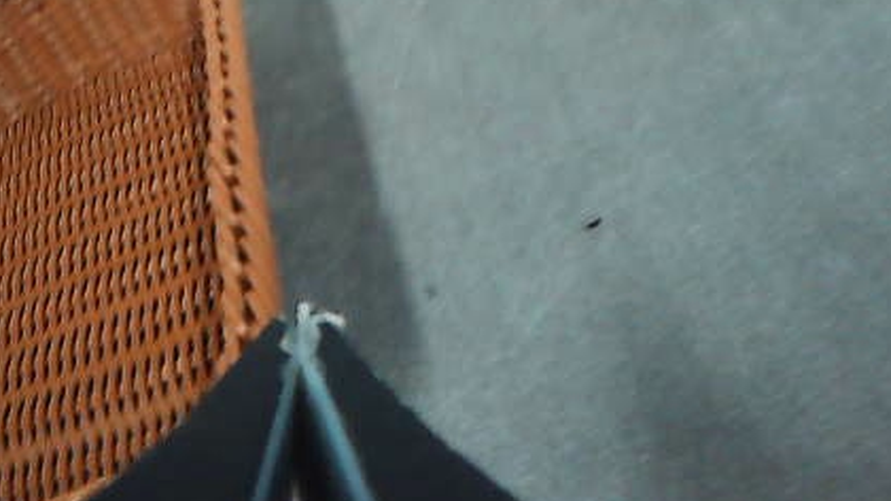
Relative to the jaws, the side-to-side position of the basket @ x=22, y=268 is 0.11 m left.
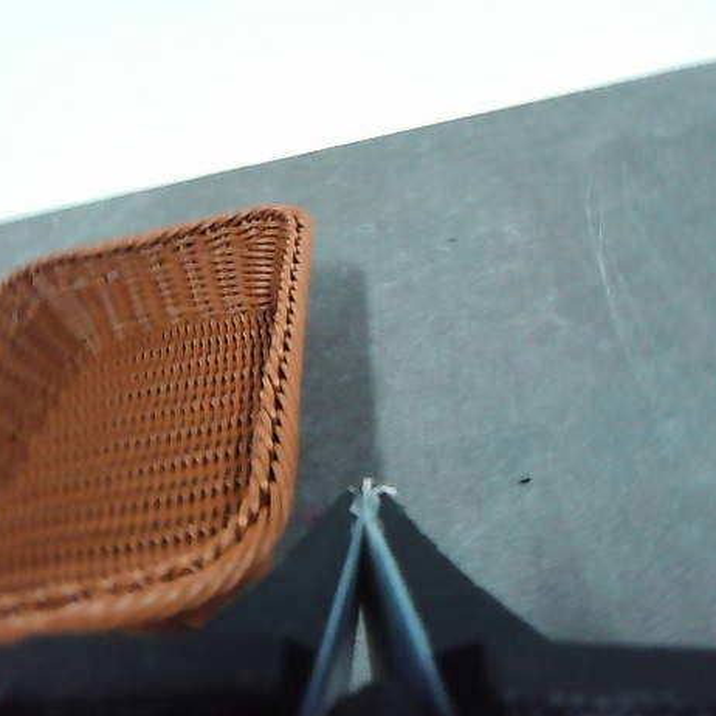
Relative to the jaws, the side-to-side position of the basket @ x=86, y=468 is 0.14 m left.
